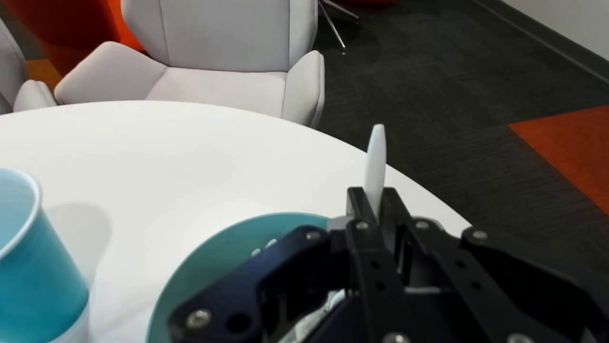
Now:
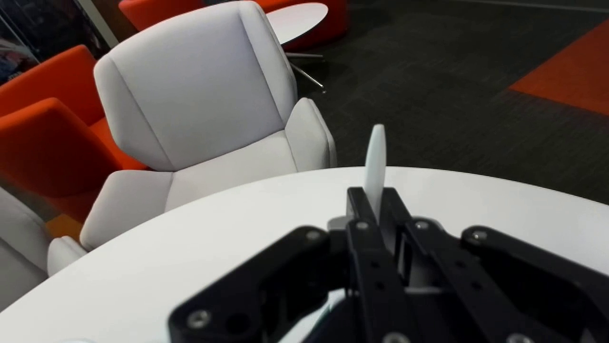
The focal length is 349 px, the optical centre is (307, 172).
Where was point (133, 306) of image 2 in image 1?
[81, 167]
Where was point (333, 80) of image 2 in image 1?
[357, 45]
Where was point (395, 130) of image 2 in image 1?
[390, 118]
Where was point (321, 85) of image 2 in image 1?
[344, 45]
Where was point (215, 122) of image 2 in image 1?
[226, 37]
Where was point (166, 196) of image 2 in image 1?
[152, 85]
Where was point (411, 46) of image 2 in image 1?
[443, 47]
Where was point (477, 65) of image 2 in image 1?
[492, 91]
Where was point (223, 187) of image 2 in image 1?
[208, 101]
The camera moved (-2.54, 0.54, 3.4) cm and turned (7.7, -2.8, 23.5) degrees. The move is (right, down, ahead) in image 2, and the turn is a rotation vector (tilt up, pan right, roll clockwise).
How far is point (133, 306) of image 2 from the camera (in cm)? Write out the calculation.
Match in image 1: (81, 167)
Lens distortion: small
With the camera's turn undone = (81, 167) rotated by (-7.7, 2.8, -23.5) degrees = (125, 299)
Shift in x = 125 − 133 = -8 px, too small to triangulate
Depth by eye ≈ 36.0 cm
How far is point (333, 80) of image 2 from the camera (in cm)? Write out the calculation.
Match in image 1: (357, 45)
Lens distortion: small
With the camera's turn undone = (357, 45) rotated by (-7.7, 2.8, -23.5) degrees = (328, 82)
Shift in x = 328 − 333 = -5 px, too small to triangulate
Depth by eye ≈ 216.9 cm
